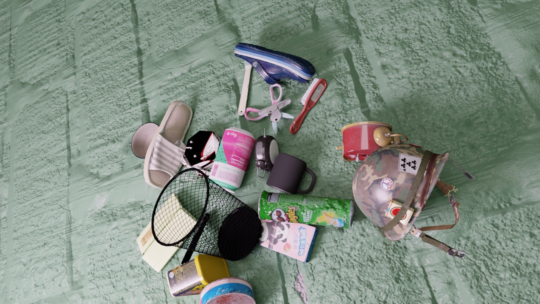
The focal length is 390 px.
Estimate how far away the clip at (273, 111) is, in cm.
105.4
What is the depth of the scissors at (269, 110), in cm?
108.4
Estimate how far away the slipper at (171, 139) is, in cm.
114.0
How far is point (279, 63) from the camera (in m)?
1.04
